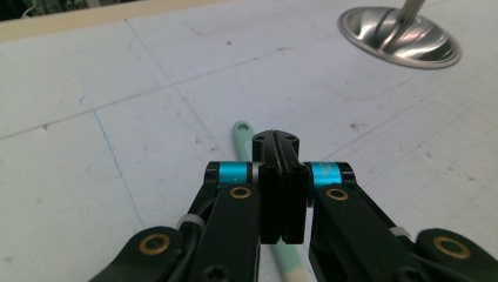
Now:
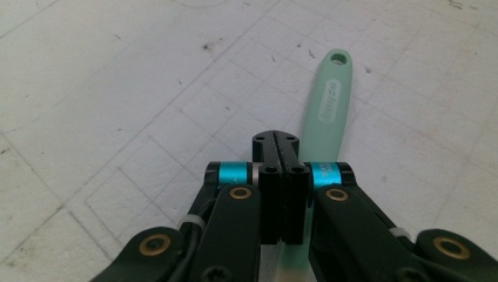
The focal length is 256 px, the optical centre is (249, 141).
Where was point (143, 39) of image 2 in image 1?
[308, 106]
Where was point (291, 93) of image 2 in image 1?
[415, 176]
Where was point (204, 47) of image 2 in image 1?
[352, 126]
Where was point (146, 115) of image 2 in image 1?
[313, 158]
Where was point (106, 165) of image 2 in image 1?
hidden
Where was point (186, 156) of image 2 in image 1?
hidden
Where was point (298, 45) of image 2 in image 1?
[418, 145]
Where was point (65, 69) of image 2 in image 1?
[253, 108]
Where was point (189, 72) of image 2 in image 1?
[342, 138]
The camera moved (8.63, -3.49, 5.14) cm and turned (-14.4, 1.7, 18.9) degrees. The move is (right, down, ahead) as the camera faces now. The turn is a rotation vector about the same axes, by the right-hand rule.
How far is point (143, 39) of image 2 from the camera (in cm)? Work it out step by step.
Match in image 1: (308, 106)
Lens distortion: small
With the camera's turn undone = (308, 106) rotated by (14.4, -1.7, -18.9) degrees = (278, 20)
Disparity in x = 278 - 143 = 135 px
Pixels from centre = 278 - 249 = 29 px
Depth = (focal length * move right - pixels from centre * move ahead) / disparity = (256 * 8.63 - 29 * 5.14) / 135 = (2209.28 - 149.06) / 135 = 2060.22 / 135 = 15.3 cm
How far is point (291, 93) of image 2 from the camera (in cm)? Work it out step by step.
Match in image 1: (415, 176)
Lens distortion: small
With the camera's turn undone = (415, 176) rotated by (14.4, -1.7, -18.9) degrees = (400, 58)
Disparity in x = 400 - 291 = 109 px
Pixels from centre = 400 - 249 = 151 px
Depth = (focal length * move right - pixels from centre * move ahead) / disparity = (256 * 8.63 - 151 * 5.14) / 109 = (2209.28 - 776.14) / 109 = 1433.14 / 109 = 13.1 cm
